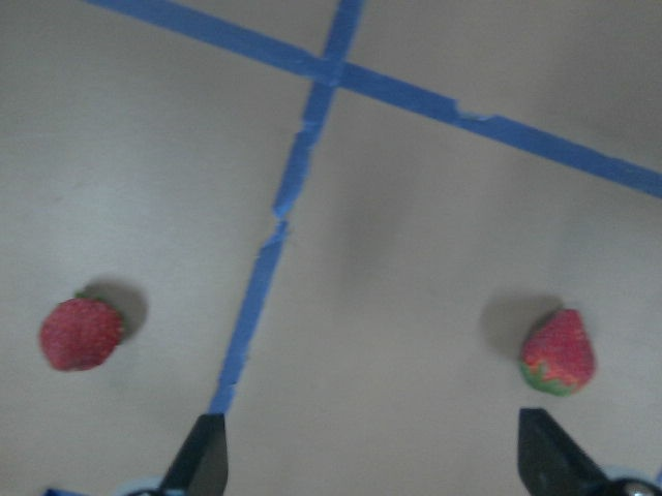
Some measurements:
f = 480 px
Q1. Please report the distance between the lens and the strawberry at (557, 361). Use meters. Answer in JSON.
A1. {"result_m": 0.207}

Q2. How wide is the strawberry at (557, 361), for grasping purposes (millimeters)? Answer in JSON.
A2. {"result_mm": 32}

